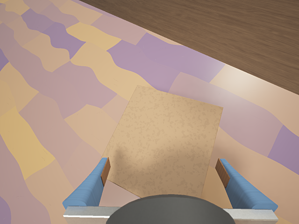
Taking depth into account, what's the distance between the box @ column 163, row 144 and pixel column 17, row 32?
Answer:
roughly 48.5 cm
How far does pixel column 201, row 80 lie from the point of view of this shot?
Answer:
roughly 19.9 cm
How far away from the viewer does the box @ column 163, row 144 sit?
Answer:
roughly 14.1 cm
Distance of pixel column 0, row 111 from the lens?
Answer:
roughly 25.1 cm
